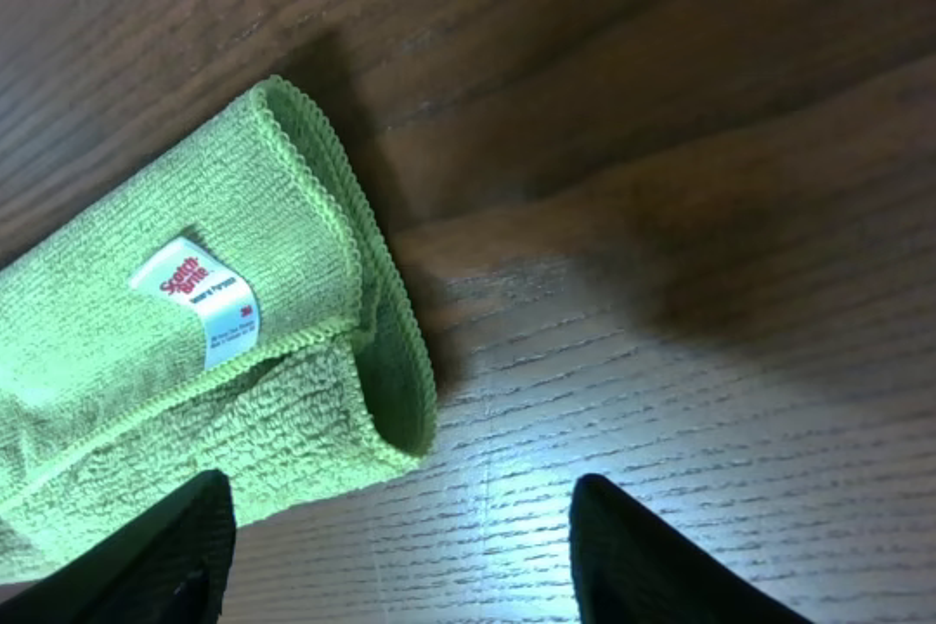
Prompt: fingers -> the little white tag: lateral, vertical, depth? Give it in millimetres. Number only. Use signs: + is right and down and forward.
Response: -53, -20, +59

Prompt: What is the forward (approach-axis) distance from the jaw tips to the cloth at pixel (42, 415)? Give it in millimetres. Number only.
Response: 82

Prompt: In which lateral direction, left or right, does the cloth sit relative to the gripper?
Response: left

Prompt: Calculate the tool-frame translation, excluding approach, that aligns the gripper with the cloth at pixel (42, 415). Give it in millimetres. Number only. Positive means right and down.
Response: -118, +38

